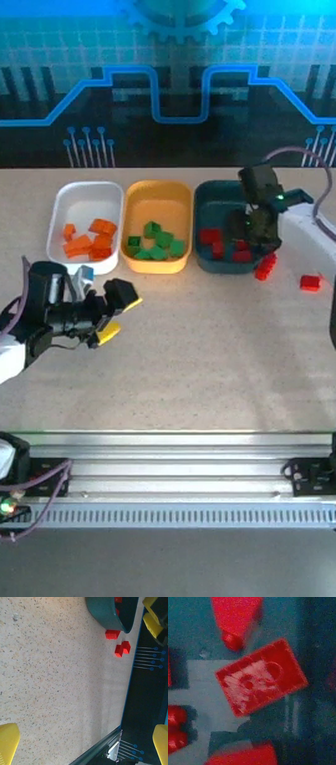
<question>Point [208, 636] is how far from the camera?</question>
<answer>about 19 centimetres</answer>
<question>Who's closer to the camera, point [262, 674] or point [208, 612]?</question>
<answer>point [262, 674]</answer>
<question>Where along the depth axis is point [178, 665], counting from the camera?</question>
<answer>about 19 centimetres</answer>
